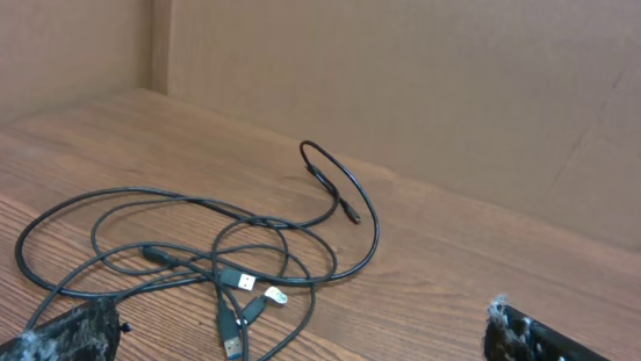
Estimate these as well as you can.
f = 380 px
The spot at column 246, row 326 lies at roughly 288 millimetres from the camera.
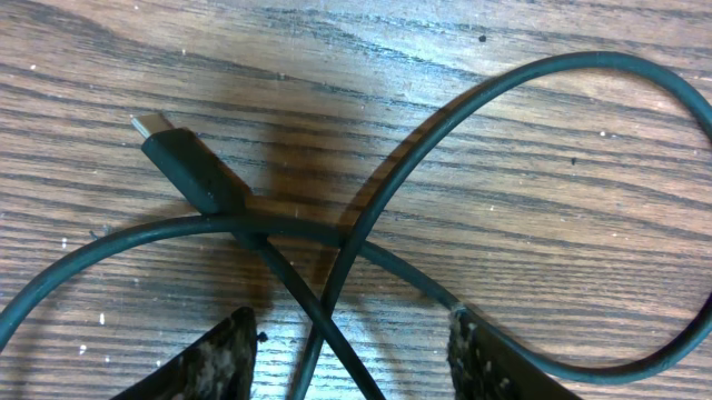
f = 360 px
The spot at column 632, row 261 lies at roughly 113 millimetres from the camera.
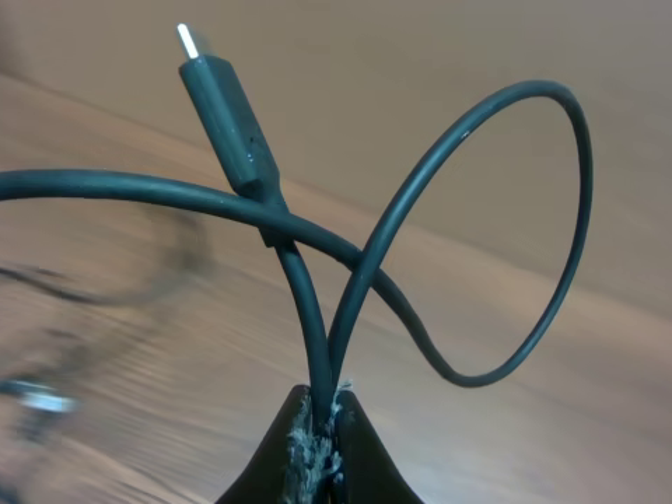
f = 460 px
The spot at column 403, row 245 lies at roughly 562 millimetres from the camera.
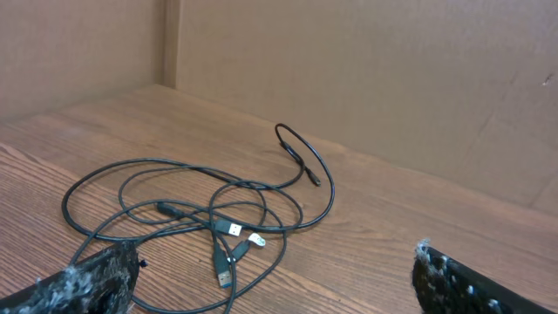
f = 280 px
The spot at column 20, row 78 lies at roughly 455 millimetres from the camera.
